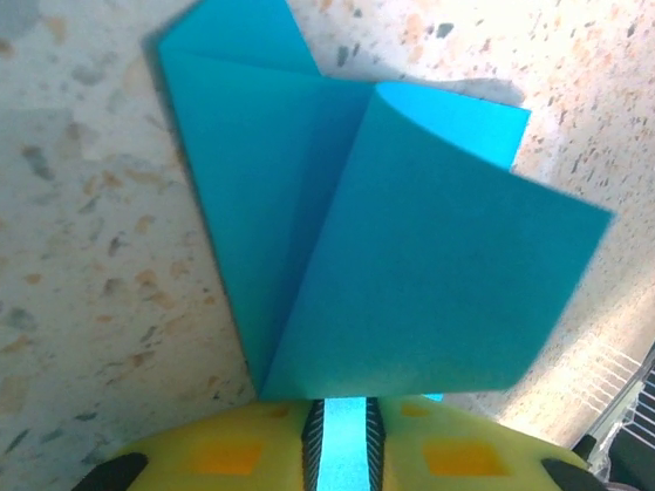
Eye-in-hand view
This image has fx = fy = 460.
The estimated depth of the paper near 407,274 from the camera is 0.057 m.
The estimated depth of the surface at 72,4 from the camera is 0.040 m.
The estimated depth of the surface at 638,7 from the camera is 0.112 m.
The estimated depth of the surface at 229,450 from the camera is 0.068 m.
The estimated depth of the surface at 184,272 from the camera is 0.060 m.
